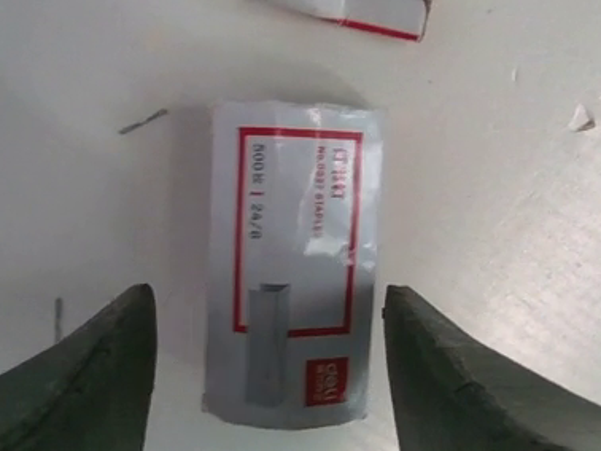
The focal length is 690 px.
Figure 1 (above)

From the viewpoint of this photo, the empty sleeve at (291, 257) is 14.2 cm away.
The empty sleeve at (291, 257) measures 3.6 cm across.
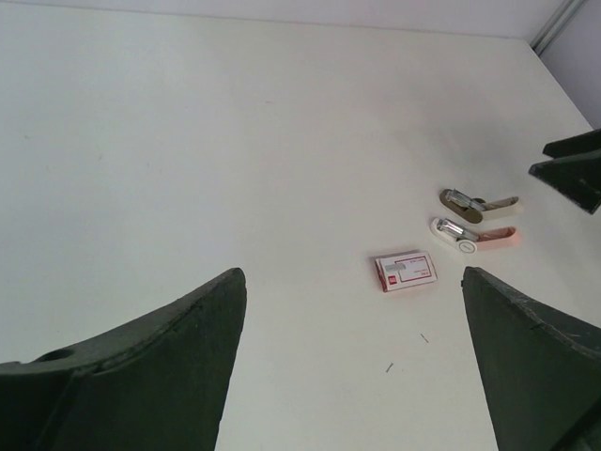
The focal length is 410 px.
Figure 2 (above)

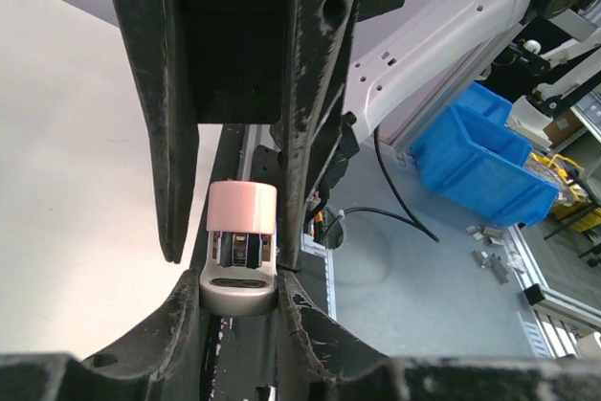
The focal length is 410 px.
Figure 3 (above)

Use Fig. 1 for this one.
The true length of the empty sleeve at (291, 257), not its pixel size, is 6.8 cm.
